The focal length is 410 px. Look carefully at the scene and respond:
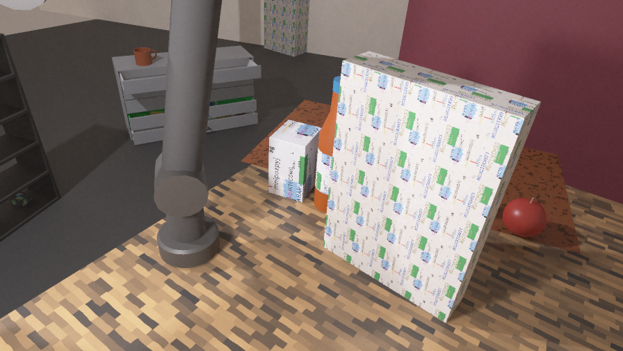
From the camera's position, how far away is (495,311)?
0.562m

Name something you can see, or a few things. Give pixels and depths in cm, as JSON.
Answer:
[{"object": "box", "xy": [293, 159], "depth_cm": 69.3}]

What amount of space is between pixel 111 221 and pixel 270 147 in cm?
151.7

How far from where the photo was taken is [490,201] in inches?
16.92

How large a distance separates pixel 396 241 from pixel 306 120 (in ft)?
1.730

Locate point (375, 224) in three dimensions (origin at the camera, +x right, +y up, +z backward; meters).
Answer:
(0.085, -0.066, -0.552)

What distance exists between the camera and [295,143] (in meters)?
0.677

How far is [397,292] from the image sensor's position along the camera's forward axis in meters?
0.578

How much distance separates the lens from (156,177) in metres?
0.531

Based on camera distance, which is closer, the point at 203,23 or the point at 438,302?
the point at 203,23

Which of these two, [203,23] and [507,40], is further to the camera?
[507,40]

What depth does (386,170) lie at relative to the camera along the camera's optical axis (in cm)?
50.3

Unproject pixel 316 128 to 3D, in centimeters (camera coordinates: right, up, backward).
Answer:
(0.8, 8.3, -72.6)

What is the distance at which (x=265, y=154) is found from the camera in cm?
86.3

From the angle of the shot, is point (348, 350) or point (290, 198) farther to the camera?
point (290, 198)

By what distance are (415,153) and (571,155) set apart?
900 mm

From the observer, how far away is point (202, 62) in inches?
17.89

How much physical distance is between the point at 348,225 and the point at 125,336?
0.316 m
